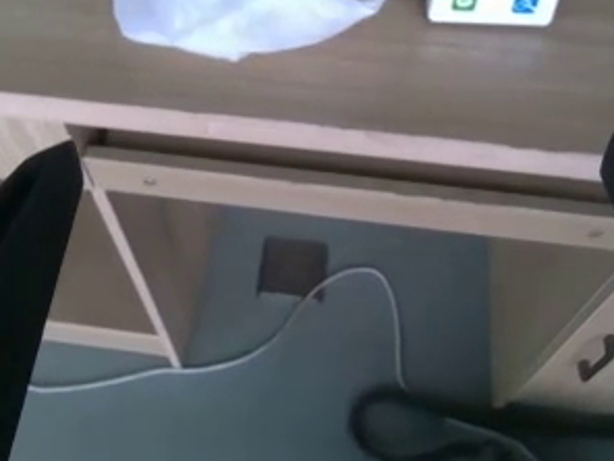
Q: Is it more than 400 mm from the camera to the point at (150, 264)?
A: yes
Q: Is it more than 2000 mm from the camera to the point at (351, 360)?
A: no
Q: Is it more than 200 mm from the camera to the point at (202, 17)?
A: yes
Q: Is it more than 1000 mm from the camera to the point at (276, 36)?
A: no
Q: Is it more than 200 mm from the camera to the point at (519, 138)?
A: yes
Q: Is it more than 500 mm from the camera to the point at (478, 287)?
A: yes
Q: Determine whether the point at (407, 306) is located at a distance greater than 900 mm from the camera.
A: yes
